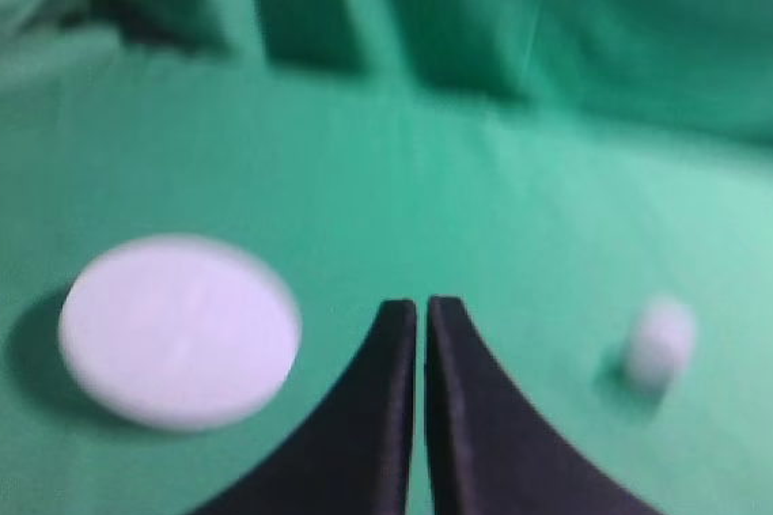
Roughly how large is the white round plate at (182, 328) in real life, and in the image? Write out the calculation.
Actual span ≈ 11.4 cm
Edges: (68, 295), (290, 369)
Apparent span = √((290 - 68)² + (369 - 295)²) = 234 px
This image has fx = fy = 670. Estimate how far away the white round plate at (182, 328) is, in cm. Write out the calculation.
Depth = focal length × actual span / apparent span = 670 × 11.4 / 234 = 32.6 cm
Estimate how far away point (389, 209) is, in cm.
48.0
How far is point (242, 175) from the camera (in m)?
0.481
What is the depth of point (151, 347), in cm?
31.6
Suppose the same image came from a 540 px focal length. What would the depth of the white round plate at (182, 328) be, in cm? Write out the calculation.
Depth = focal length × actual span / apparent span = 540 × 11.4 / 234 = 26.3 cm
